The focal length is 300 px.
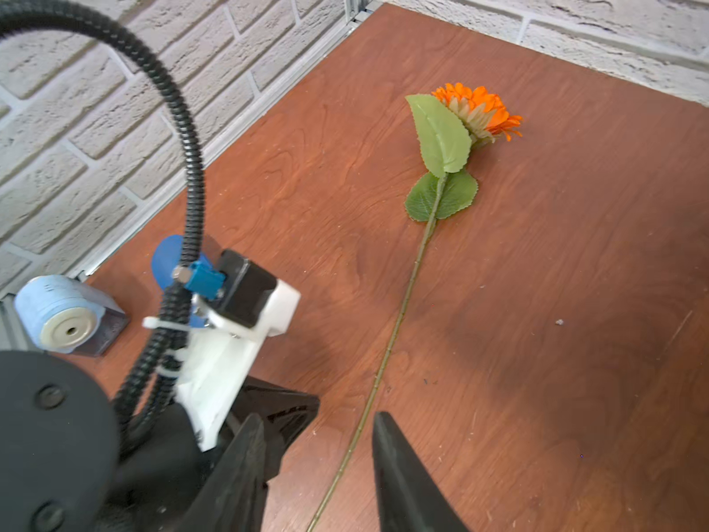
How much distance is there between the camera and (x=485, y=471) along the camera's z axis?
0.851 feet

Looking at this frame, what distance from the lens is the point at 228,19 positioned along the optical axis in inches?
16.04

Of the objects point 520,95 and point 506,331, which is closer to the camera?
point 506,331

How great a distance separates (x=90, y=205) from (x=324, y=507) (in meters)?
0.47

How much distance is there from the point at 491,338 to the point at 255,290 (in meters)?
0.23

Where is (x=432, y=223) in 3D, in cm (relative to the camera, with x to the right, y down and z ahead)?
(8.2, -4.4, 34.1)

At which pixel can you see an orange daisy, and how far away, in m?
(480, 110), 0.330 m

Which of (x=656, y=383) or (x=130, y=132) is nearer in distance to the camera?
(x=656, y=383)

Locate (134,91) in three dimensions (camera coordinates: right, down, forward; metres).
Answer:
(-0.294, -0.219, 0.361)

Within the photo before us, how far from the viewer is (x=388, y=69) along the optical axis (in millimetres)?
451

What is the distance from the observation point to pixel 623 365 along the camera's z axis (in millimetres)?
281

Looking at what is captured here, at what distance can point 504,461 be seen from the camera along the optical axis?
0.26 meters

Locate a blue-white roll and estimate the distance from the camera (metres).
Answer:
(61, 313), 0.263 metres

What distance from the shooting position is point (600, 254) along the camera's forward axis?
0.32 m

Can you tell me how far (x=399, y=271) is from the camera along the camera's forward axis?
0.33 m

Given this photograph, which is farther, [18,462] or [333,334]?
[333,334]

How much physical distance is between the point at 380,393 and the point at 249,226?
0.24 meters

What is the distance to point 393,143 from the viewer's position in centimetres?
39.7

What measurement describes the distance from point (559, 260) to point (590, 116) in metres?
0.18
